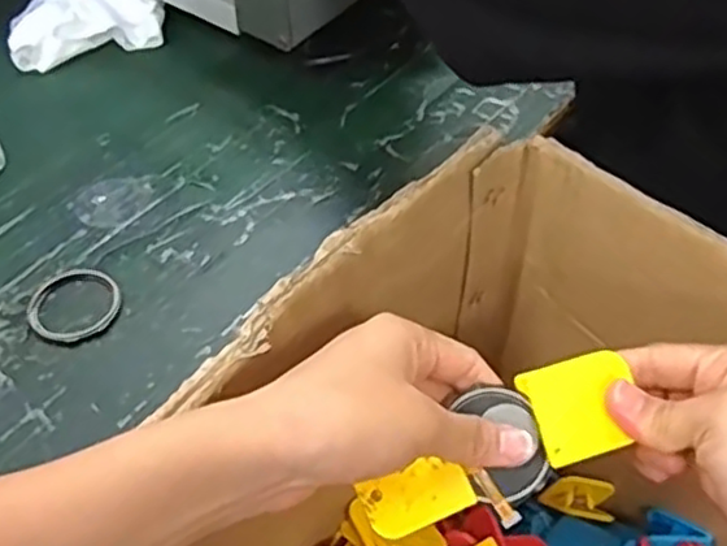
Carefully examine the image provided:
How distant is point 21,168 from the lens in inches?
19.83

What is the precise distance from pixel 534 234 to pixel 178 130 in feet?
0.775

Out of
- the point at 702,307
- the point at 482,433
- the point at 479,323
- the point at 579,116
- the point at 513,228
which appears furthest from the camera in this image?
the point at 579,116

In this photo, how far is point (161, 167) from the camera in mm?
497

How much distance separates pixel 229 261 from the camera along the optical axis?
448mm

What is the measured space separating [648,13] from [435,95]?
0.665 ft

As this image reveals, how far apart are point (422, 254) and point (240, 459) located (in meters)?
0.174

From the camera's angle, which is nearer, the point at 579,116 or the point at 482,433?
the point at 482,433

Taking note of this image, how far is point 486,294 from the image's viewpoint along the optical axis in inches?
19.05

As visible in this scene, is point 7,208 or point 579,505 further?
point 579,505

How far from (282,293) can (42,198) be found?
217 millimetres

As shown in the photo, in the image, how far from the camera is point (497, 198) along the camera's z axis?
42.5 centimetres

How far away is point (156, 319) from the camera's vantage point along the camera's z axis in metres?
0.420

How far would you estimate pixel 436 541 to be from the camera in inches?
19.25

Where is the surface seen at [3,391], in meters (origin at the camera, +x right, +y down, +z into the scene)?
(-0.174, 0.057, 0.391)

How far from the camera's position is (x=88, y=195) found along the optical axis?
0.484 metres

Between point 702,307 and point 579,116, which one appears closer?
point 702,307

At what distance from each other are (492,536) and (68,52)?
0.431 metres

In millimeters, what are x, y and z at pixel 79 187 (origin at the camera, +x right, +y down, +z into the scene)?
(-171, -51, 489)

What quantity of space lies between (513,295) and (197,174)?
204mm

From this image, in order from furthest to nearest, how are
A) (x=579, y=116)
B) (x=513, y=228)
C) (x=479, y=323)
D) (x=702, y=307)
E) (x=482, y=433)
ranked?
1. (x=579, y=116)
2. (x=479, y=323)
3. (x=513, y=228)
4. (x=702, y=307)
5. (x=482, y=433)

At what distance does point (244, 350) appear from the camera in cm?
32.8

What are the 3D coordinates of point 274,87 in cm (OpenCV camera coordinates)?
(-6.1, -12.6, 55.4)
